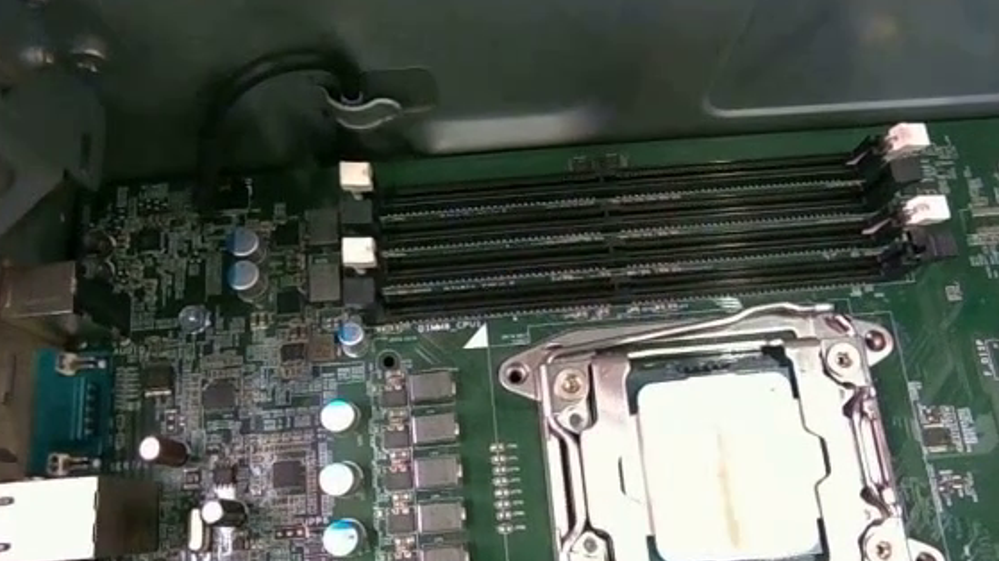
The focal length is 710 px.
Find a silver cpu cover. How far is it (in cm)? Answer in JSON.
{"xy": [719, 461], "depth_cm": 16.7}
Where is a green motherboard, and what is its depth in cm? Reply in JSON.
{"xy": [976, 383], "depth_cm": 18.2}
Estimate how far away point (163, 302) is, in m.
0.184
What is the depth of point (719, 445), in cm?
16.8
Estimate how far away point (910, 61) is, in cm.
17.6
